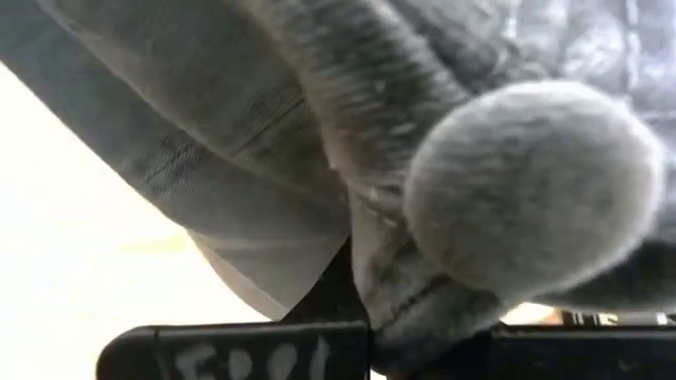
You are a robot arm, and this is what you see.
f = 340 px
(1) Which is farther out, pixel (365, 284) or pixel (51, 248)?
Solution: pixel (51, 248)
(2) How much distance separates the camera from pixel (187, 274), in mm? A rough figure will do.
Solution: 382
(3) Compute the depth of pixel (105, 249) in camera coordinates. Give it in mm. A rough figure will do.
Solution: 349
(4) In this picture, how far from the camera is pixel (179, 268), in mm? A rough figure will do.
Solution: 379
